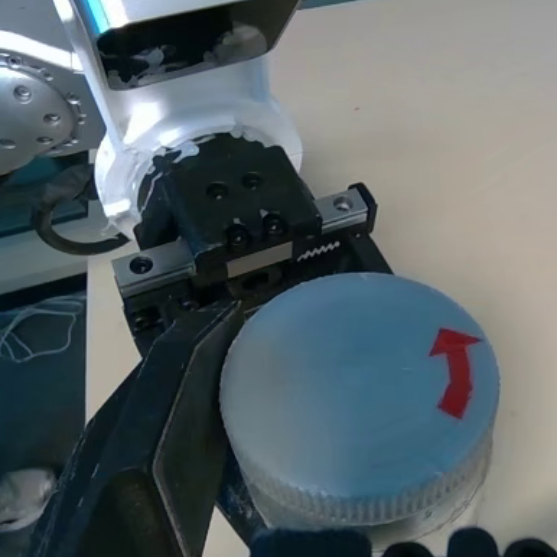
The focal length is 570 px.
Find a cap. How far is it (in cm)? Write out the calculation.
Position in the image: (361, 390)
Edge pixels: (219, 388), (494, 419)
Apparent size = √((494 - 219)² + (419 - 388)²) = 277 px
Actual size ≈ 4.6 cm
Depth = focal length · actual size / apparent size = 570 · 4.6 / 277 = 9.5 cm
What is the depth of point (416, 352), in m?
0.102
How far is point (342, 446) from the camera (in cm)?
8.9
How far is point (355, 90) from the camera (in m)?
0.557
